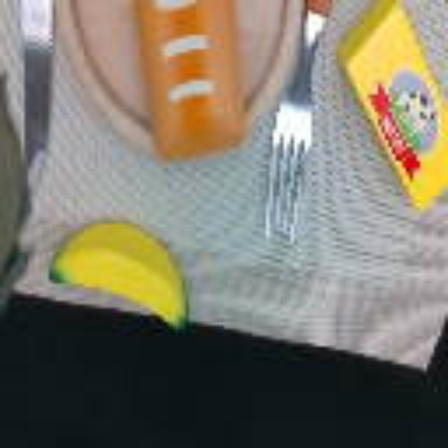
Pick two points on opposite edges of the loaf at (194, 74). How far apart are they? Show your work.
Physical size: about 4.4 cm
Endpoints: (148, 81), (238, 68)
Apparent size = sqrt((238 - 148)^2 + (81 - 68)^2) = 91 px
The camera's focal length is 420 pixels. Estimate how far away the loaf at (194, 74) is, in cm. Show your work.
Distance = focal length * physical size / apparent size = 420 * 4.4 / 91 = 20.3 cm
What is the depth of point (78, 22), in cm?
22.4
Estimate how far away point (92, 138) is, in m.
0.248
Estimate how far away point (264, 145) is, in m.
0.248
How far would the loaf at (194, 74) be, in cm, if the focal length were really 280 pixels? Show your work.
Distance = focal length * physical size / apparent size = 280 * 4.4 / 91 = 13.5 cm
